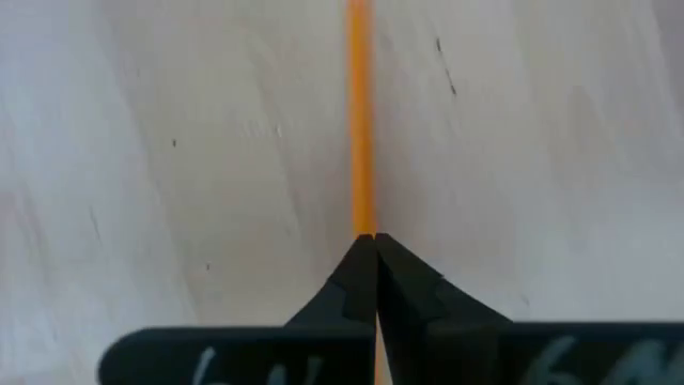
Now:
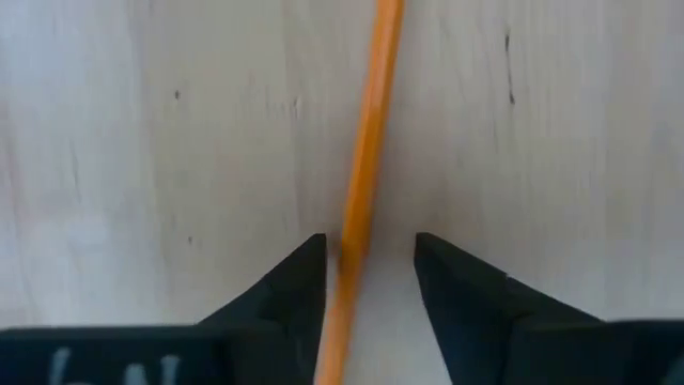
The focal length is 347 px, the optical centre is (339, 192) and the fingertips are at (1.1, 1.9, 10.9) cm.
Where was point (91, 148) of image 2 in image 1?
[105, 202]
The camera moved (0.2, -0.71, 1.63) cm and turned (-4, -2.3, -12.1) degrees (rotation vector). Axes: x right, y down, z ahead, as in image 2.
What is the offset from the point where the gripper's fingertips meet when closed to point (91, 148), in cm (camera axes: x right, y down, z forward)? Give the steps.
In image 1: (105, 202)
Lens distortion: small
With the camera's turn undone = (105, 202) rotated by (4, 2.3, 12.1) degrees = (129, 131)
Disparity in x = 129 − 91 = 38 px
Pixels from centre = 129 − 339 = -210 px
Depth = (focal length × move right − pixels from centre × move ahead) ÷ disparity = (347 × 0.2 − (-210) × 1.63) ÷ 38 = (69.4 − (-342.3)) ÷ 38 = 411.7 ÷ 38 = 10.8 cm
Right of the camera = (x − centre x) × depth ÷ focal length = (91 − 339) × 10.8 ÷ 347 = -7.7 cm
Down from the camera = (y − centre y) × depth ÷ focal length = (148 − 192) × 10.8 ÷ 347 = -1.4 cm
Offset = (right, down, depth) − fingertips = (-7.7, -1.4, 10.8) − (1.1, 1.9, 10.9) = (-8.8, -3.3, -0.1) cm
Would closing now pinch that exact spot? no
